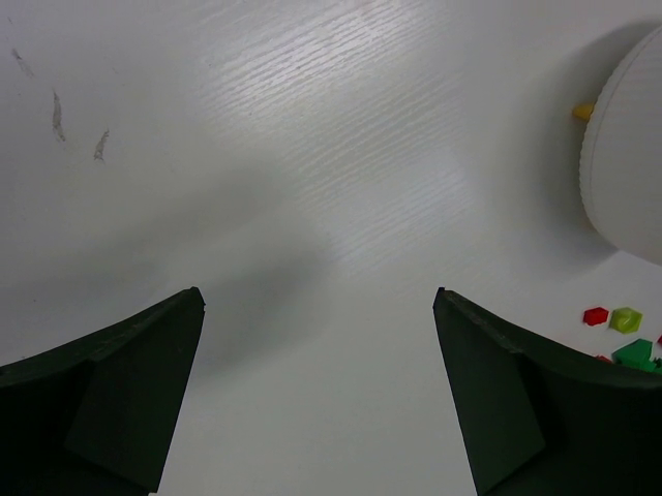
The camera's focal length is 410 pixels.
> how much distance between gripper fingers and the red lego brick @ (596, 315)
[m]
0.260 m.
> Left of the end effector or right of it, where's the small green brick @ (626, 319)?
Right.
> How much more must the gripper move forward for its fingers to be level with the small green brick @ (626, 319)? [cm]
7.7 cm.
